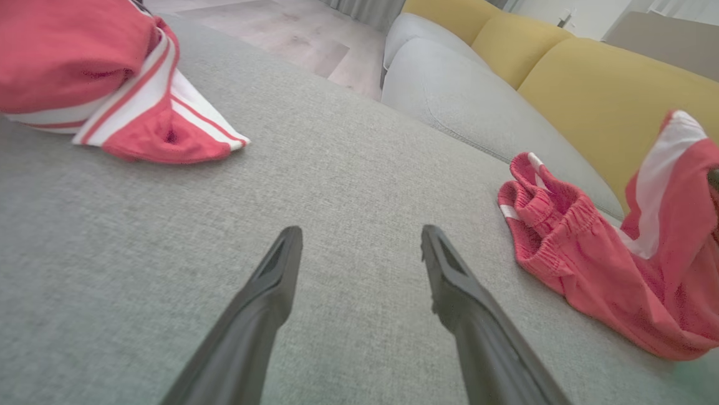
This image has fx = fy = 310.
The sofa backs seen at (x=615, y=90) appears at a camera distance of ninety-two centimetres.
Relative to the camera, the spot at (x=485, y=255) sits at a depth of twenty-one centimetres.
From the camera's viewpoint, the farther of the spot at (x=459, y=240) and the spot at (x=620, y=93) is the spot at (x=620, y=93).
